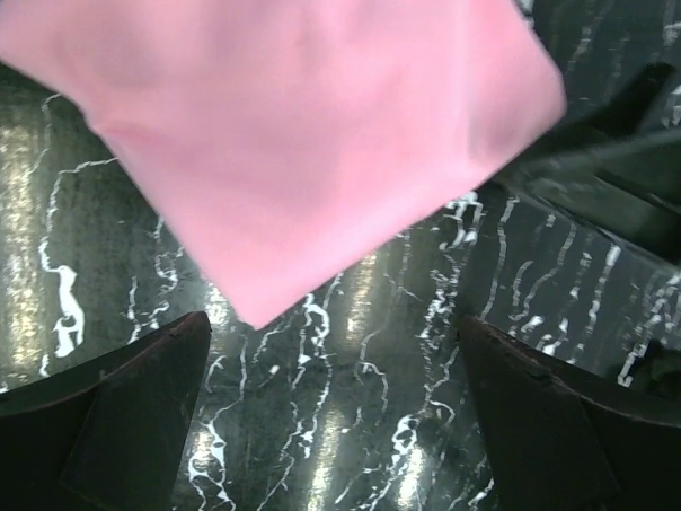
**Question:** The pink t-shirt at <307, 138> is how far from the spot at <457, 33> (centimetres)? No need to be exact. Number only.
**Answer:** 9

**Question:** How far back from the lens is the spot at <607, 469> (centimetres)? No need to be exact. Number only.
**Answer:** 7

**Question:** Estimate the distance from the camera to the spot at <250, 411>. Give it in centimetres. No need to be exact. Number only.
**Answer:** 30

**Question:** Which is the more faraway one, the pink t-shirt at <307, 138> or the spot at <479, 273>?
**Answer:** spot at <479, 273>

